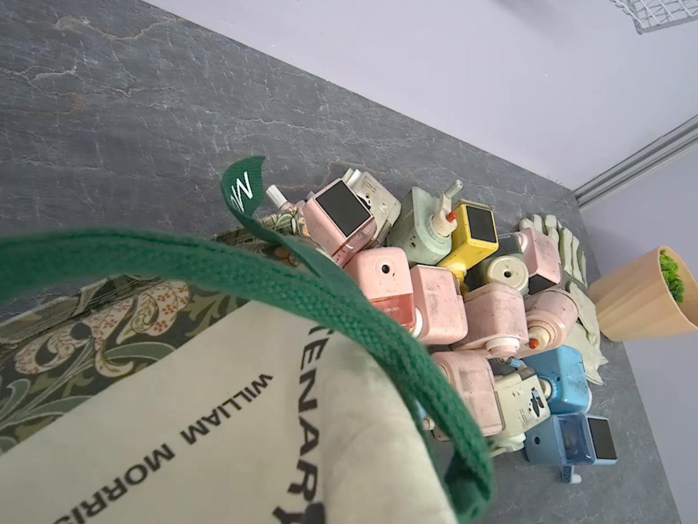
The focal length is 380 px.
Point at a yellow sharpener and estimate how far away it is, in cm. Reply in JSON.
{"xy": [475, 231], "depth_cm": 42.8}
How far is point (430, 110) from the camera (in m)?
0.604
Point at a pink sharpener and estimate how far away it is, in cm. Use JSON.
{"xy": [438, 301], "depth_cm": 38.6}
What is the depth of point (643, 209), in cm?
74.7
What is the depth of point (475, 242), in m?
0.419
